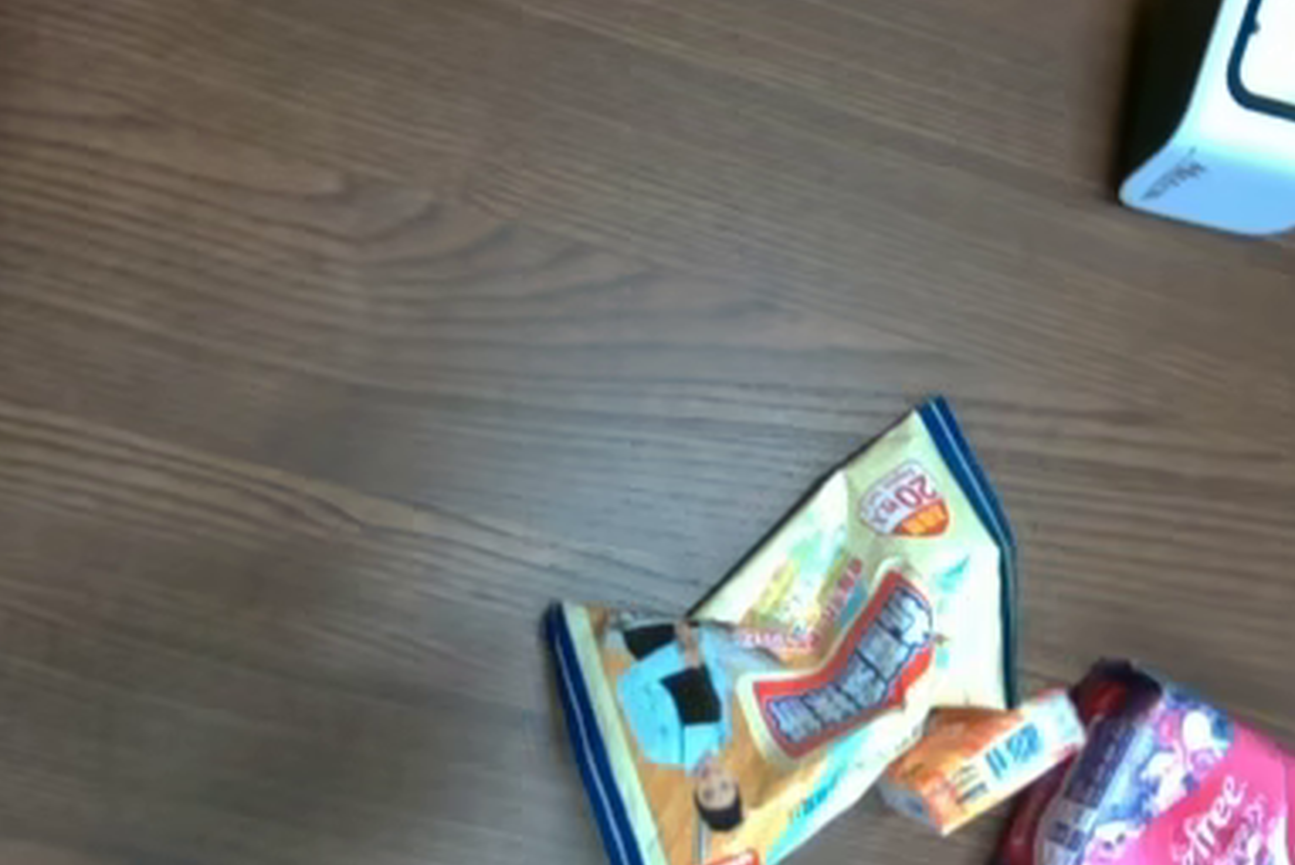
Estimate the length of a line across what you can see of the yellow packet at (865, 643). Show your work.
Physical size ≈ 19.8 cm
Endpoints: (591, 795), (1015, 561)
Apparent size = √((1015 - 591)² + (795 - 561)²) = 484 px
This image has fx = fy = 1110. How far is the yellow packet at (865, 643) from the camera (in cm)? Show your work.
Depth = focal length · physical size / apparent size = 1110 · 19.8 / 484 = 45.4 cm
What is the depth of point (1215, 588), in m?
0.51
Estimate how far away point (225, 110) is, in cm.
43.6
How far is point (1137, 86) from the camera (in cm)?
50.5
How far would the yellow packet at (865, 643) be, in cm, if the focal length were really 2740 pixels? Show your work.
Depth = focal length · physical size / apparent size = 2740 · 19.8 / 484 = 112.1 cm
